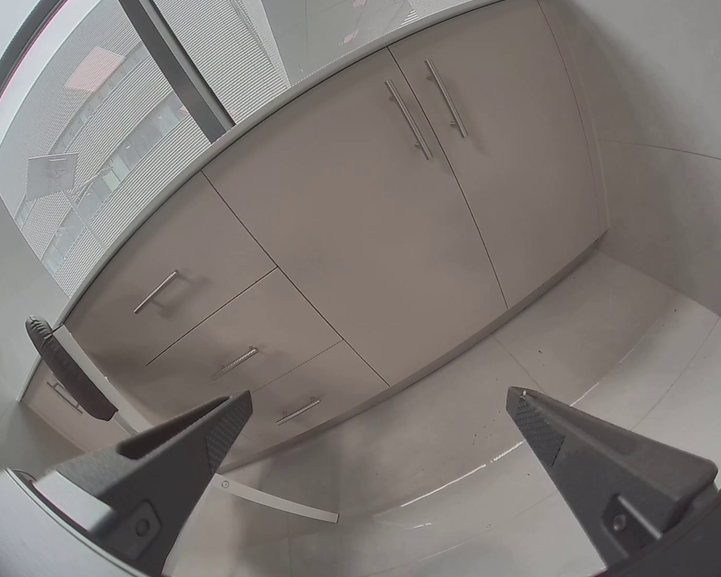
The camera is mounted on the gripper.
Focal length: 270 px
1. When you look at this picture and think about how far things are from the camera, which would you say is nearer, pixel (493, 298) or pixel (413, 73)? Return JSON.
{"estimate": "pixel (413, 73)"}
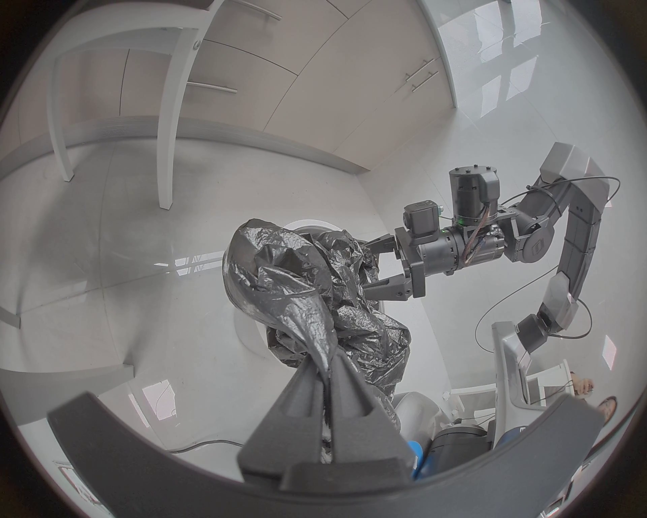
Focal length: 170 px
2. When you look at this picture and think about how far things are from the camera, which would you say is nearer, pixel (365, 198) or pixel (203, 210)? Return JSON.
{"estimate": "pixel (203, 210)"}
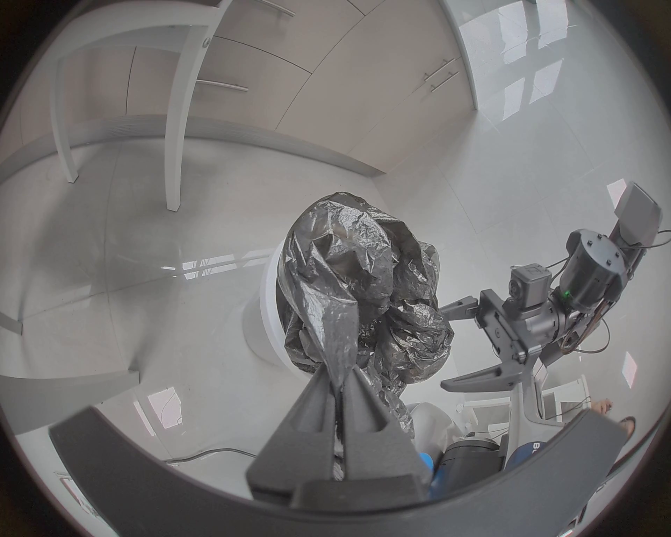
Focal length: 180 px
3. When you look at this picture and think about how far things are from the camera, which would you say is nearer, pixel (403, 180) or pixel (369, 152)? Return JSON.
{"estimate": "pixel (369, 152)"}
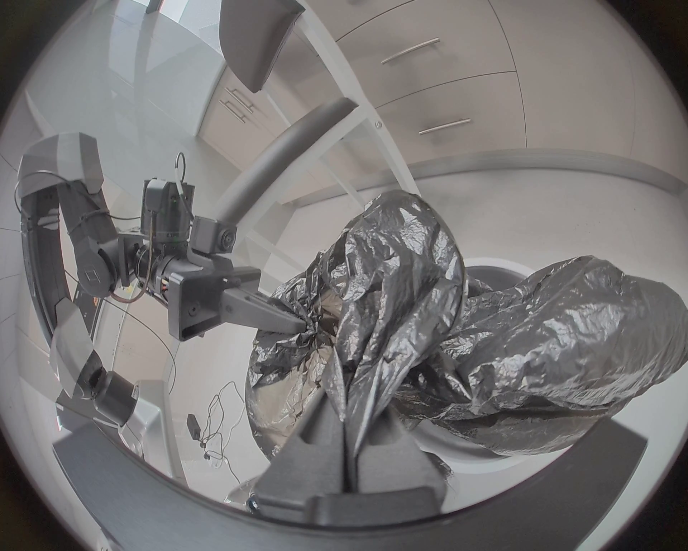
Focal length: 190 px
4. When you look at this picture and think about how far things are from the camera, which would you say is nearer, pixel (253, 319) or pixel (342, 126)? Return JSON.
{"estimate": "pixel (253, 319)"}
